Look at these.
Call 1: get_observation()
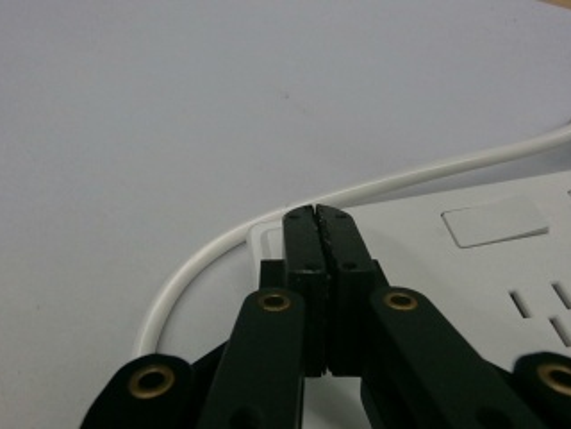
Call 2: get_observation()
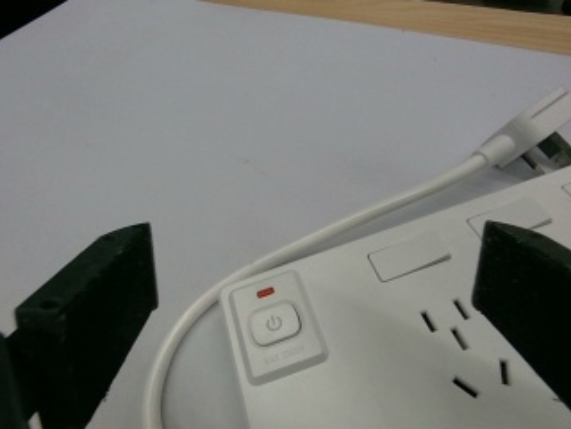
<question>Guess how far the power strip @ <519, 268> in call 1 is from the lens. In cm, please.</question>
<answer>From the look of it, the power strip @ <519, 268> in call 1 is 11.2 centimeters from the camera.</answer>
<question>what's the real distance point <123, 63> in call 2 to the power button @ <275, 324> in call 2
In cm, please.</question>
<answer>Taking depth into account, point <123, 63> in call 2 and the power button @ <275, 324> in call 2 are 30.3 centimeters apart.</answer>
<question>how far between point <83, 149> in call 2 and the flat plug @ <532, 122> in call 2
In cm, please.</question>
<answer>In the real scene, point <83, 149> in call 2 and the flat plug @ <532, 122> in call 2 are separated by 27.4 centimeters, point to point.</answer>
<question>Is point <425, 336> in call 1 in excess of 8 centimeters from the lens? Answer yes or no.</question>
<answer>no</answer>
